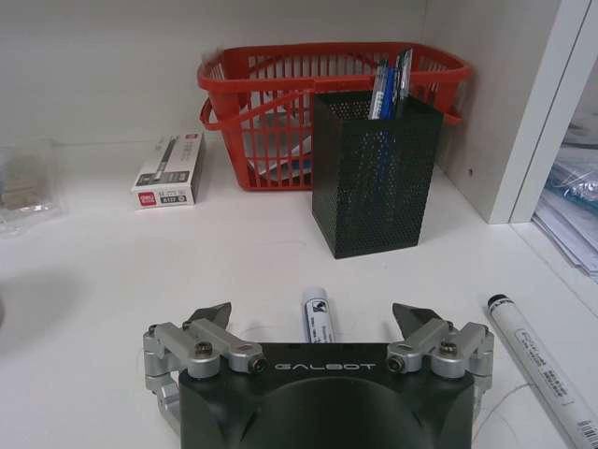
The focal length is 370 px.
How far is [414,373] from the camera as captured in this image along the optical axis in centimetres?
12.2

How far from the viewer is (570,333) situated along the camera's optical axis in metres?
0.218

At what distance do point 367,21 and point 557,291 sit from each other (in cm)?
35.4

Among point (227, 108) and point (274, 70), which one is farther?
point (274, 70)

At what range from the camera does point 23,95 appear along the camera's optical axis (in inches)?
18.10

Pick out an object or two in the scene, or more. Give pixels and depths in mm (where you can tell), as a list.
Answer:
- red slatted plastic basket [271,112]: 315 mm
- white counter [141,272]: 276 mm
- black mesh pen cup [377,172]
- marker pen [318,323]: 210 mm

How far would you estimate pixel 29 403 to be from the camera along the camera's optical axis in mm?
191

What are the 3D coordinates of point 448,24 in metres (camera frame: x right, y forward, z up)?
(0.158, 0.371, 0.208)

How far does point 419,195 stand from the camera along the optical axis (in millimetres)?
266

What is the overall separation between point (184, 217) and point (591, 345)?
12.36 inches

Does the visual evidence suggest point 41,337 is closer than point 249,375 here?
No

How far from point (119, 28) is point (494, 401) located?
50.5cm

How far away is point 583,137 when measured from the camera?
33.8 centimetres

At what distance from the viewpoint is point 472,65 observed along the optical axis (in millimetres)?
330

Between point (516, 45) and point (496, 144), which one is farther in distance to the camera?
point (496, 144)

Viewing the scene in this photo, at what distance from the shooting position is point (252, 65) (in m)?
0.438

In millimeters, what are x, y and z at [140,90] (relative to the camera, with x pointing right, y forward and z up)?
(-197, 463, 175)

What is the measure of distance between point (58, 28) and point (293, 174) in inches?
13.07
